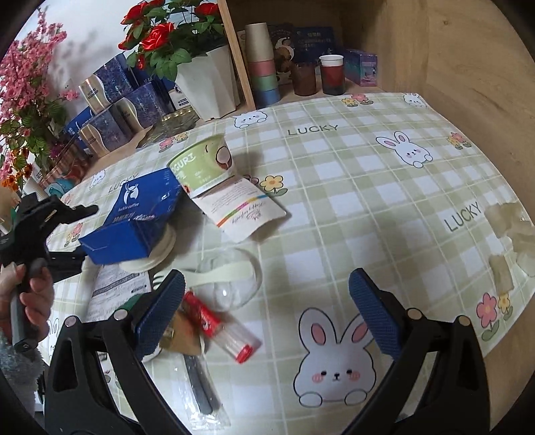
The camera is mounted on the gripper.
Pick the nearer of the white round lid and the box. Format: JSON Answer: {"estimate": "box"}
What's the distance from my viewpoint to the green yogurt cup in cm? Format: JSON Answer: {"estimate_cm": 21.7}
Nearer to camera: the white pouch, or the red-capped tube? Format: JSON Answer: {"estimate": "red-capped tube"}
Determine the physical width of the green yogurt cup. (in cm) Format: JSON Answer: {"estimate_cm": 7.0}
